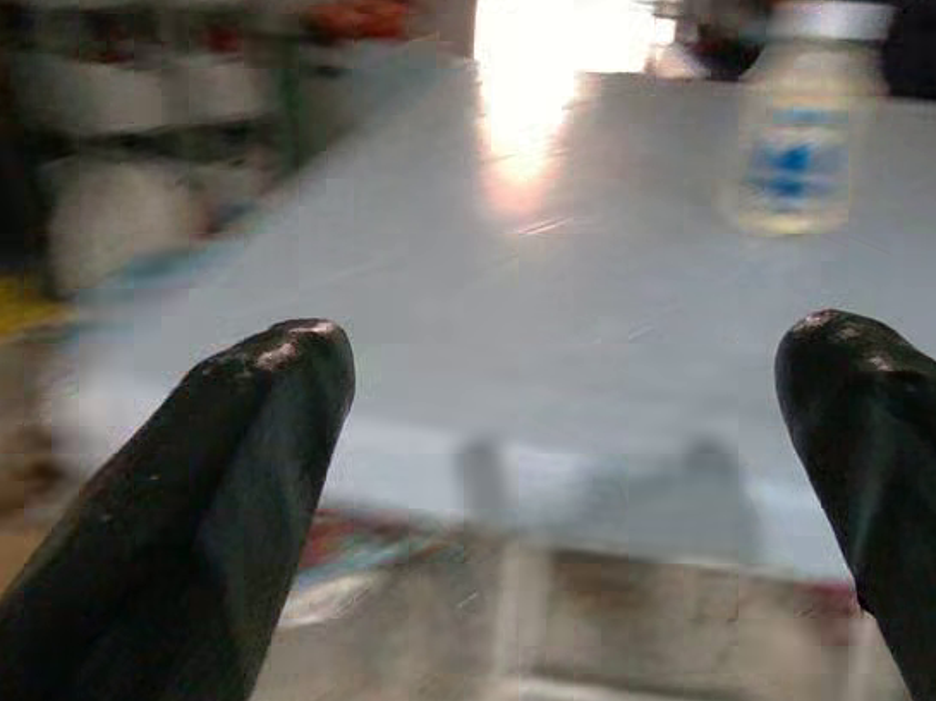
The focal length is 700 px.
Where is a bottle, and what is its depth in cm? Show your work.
Location: (814, 83)
Opposite edges: (786, 234), (830, 1)
Apparent size = sqrt((830 - 786)**2 + (234 - 1)**2) = 237 px
True size ~ 13.4 cm
Depth = focal length * true size / apparent size = 700 * 13.4 / 237 = 39.6 cm
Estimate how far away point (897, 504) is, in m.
0.07
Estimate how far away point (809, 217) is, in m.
0.43
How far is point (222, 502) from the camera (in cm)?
6.5
